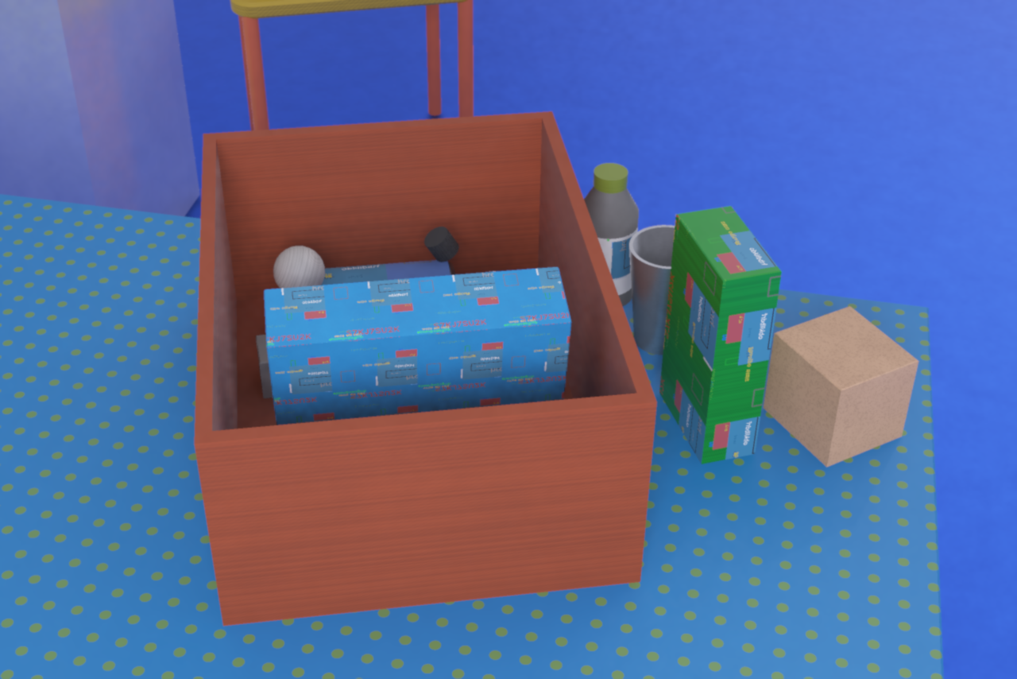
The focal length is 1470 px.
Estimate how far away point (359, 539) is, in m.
1.004
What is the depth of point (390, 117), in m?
3.155
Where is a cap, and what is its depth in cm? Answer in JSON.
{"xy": [441, 244], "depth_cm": 126.0}
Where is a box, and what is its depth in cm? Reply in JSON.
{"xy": [416, 344], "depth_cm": 104.4}
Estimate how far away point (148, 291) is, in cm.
135.5
